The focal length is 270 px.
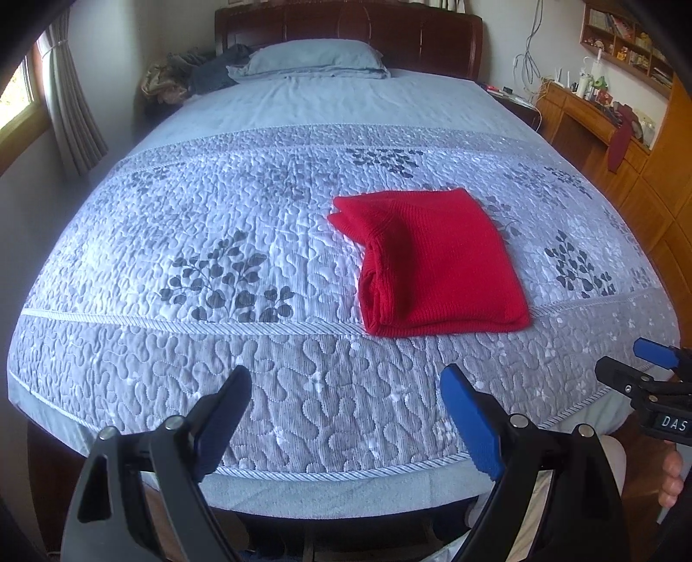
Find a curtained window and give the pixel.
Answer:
(64, 107)

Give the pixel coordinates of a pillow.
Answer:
(312, 60)

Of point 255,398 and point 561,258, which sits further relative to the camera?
point 561,258

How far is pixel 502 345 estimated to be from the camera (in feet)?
0.933

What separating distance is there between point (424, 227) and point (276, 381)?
0.278 meters

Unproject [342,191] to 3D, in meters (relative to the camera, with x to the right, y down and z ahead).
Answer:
(-0.004, -0.195, 0.474)

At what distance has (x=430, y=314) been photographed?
28.5cm

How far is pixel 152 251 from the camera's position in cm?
35.4

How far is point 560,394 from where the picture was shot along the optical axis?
0.242m

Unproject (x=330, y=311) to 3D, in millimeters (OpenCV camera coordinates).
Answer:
(-17, 20, 308)

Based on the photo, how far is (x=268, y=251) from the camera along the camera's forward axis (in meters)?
0.369

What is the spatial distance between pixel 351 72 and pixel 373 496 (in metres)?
1.536

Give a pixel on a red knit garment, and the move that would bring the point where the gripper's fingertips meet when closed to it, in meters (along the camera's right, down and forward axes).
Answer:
[437, 264], offset (0.118, -0.073, 0.192)

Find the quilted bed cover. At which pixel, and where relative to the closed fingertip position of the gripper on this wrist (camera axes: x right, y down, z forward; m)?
(216, 268), offset (-0.180, -0.072, 0.211)

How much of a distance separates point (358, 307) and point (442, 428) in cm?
16.9

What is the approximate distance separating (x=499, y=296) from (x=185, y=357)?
1.254 feet

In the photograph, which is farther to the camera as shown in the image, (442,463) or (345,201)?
(345,201)

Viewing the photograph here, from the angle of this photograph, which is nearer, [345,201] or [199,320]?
[199,320]

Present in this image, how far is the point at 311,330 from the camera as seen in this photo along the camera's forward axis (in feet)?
0.957

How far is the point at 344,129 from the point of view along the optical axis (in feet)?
2.114

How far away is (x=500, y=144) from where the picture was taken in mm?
624
